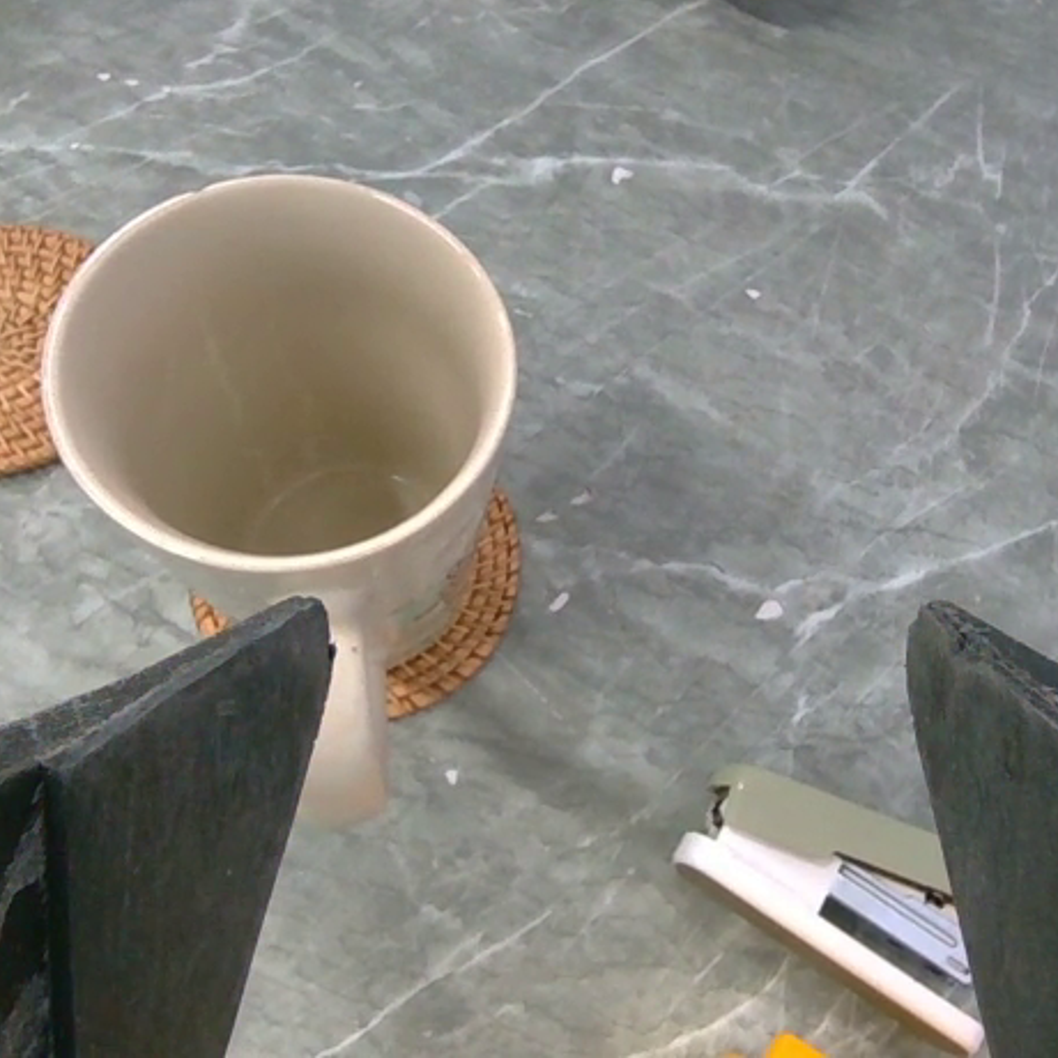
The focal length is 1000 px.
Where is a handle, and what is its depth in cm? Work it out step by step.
Location: (341, 799)
Edges: (339, 826), (371, 637)
Size in the image = √((371 − 339)² + (826 − 637)²) = 192 px
Real size ≈ 4.1 cm
Distance = focal length × real size ÷ size in the image = 1000 × 4.1 ÷ 192 = 21.4 cm
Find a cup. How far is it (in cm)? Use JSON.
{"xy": [281, 339], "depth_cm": 25.9}
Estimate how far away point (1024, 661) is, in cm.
11.3
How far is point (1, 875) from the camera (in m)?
0.08
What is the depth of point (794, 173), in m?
0.44
